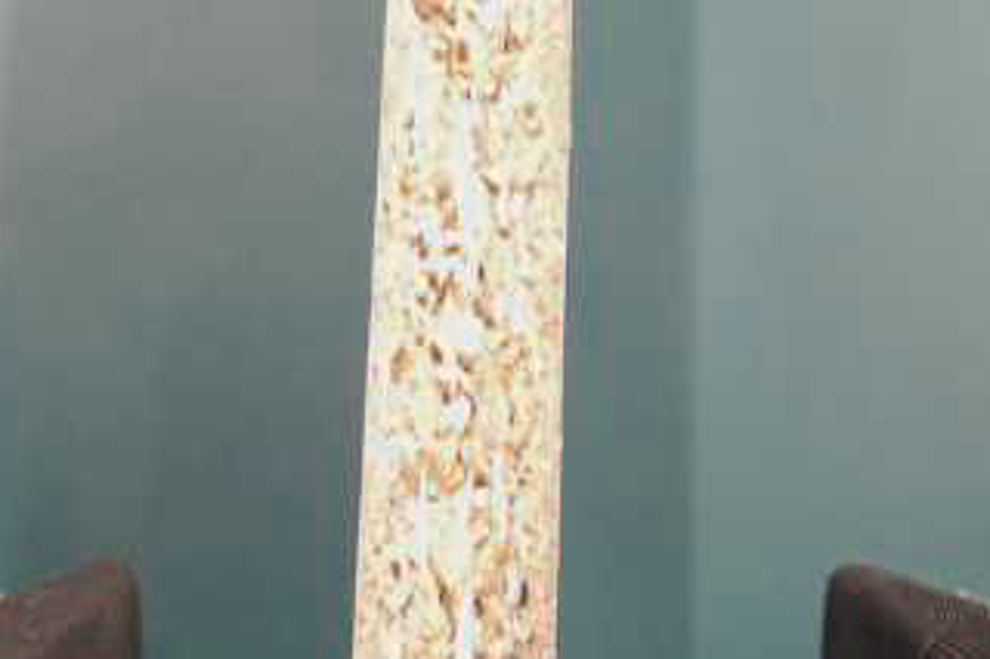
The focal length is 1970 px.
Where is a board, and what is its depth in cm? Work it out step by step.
Location: (465, 267)
Edge pixels: (360, 495), (561, 500)
Apparent size = sqrt((561 - 360)^2 + (500 - 495)^2) = 201 px
Actual size ≈ 1.4 cm
Distance = focal length * actual size / apparent size = 1970 * 1.4 / 201 = 13.7 cm
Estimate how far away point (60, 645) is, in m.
0.13
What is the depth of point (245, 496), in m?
0.19
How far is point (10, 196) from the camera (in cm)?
19.9
